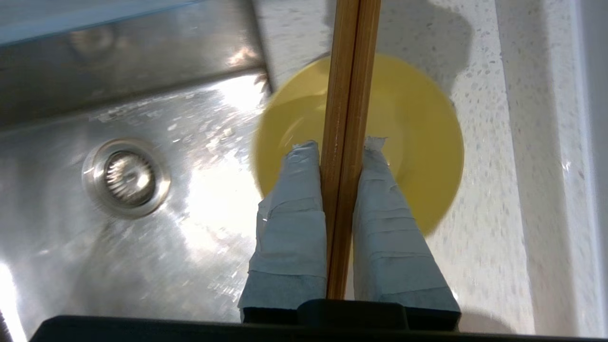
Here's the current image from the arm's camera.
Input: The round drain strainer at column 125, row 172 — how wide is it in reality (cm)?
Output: 12.1 cm
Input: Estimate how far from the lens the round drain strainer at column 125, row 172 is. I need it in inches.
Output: 17.8 in
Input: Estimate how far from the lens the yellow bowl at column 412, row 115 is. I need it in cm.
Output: 21.7 cm
